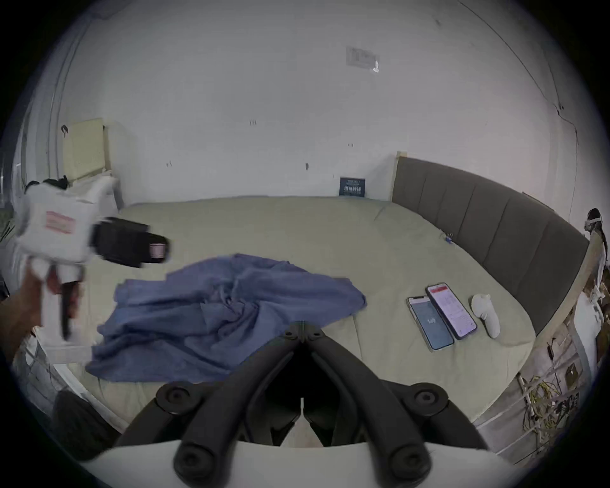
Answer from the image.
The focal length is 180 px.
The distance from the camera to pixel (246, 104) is 84cm.
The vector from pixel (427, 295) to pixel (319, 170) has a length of 95cm.
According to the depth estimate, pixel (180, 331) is 25cm from the camera.
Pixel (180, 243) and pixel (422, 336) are 74cm apart.
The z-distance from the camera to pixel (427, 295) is 37cm.
